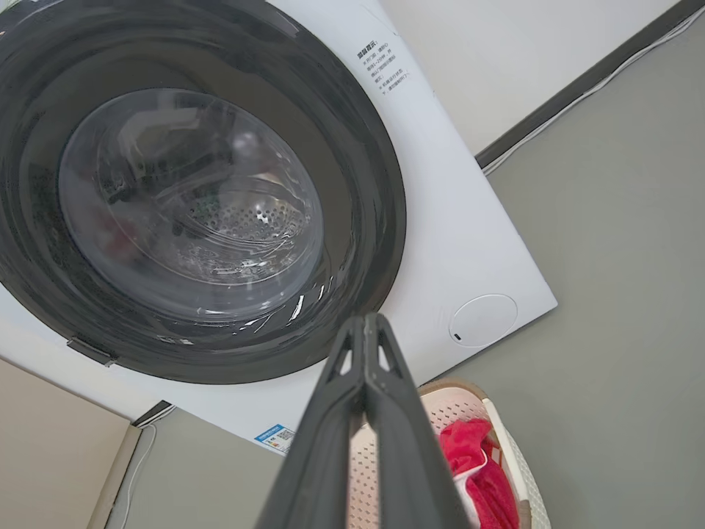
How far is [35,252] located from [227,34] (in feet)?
1.150

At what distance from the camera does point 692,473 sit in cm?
35.0

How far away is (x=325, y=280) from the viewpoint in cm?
51.4

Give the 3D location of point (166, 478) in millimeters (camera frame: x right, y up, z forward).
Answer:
(-615, -706, 1147)

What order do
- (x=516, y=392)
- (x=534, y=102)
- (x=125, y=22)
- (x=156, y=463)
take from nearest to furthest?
(x=125, y=22) < (x=516, y=392) < (x=534, y=102) < (x=156, y=463)

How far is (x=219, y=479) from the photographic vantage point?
94.2 cm

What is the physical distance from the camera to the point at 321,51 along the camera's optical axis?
0.367 m

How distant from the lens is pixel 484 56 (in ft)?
2.890

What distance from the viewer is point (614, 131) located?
2.600 feet

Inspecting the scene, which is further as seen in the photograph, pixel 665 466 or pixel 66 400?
pixel 66 400

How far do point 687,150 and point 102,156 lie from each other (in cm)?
91.2

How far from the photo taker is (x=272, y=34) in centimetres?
35.5

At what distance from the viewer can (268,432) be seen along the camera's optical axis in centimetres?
70.9

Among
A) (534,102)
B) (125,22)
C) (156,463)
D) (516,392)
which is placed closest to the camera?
(125,22)

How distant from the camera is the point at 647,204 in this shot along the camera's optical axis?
616 mm

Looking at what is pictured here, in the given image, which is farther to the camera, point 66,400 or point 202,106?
point 66,400

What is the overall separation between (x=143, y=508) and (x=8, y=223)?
3.730ft

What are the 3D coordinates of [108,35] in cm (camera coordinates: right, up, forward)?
(-22.3, 20.9, 34.4)

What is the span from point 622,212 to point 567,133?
351 mm

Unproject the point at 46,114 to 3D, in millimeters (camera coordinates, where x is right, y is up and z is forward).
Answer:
(-315, 155, 383)

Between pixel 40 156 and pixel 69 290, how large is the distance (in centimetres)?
17.2

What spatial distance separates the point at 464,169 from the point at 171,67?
0.341 m

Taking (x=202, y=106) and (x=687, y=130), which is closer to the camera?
(x=202, y=106)
